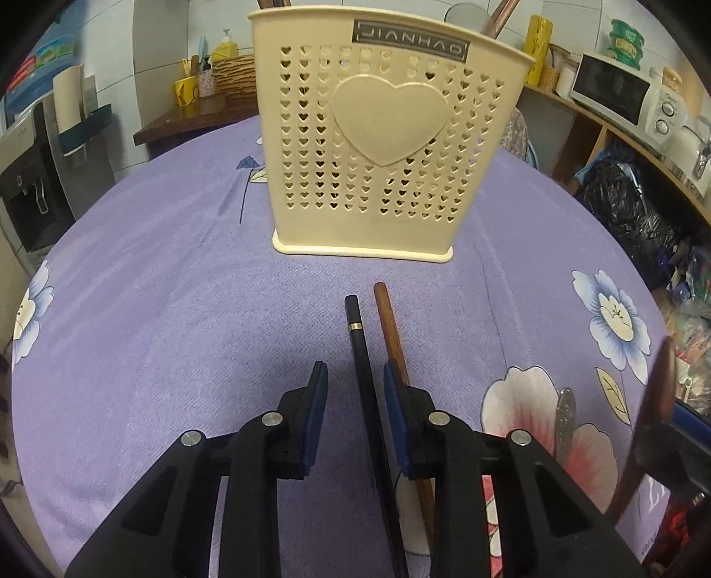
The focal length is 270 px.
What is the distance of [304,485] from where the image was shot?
3.83 inches

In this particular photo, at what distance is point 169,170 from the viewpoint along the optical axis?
25.4cm

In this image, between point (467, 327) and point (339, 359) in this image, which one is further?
point (467, 327)

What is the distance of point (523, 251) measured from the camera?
217 mm

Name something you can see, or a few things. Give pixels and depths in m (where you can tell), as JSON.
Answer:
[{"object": "black chopstick", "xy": [362, 351], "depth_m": 0.138}, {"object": "round table", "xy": [133, 311], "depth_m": 0.136}, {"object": "cream perforated utensil basket", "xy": [378, 147], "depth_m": 0.124}, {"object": "brown chopstick", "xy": [391, 329], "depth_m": 0.146}, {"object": "microwave", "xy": [618, 98]}]

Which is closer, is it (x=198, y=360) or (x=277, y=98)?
(x=277, y=98)

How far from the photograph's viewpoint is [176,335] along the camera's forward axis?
13.3 cm

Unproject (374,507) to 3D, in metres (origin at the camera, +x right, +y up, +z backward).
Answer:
(0.008, -0.091, -0.093)

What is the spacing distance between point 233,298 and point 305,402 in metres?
0.093

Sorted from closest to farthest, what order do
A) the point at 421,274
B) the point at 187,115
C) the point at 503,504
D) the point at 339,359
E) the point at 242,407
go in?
1. the point at 503,504
2. the point at 242,407
3. the point at 339,359
4. the point at 421,274
5. the point at 187,115

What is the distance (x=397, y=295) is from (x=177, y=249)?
16.6 centimetres

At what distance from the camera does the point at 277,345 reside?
0.454 ft

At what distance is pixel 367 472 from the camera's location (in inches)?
4.09

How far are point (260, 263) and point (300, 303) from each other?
0.143 feet

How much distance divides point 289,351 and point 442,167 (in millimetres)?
130

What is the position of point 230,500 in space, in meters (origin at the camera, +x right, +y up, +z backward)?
(-0.029, -0.046, -0.045)

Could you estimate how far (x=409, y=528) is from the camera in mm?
87

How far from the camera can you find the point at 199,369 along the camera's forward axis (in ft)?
0.404
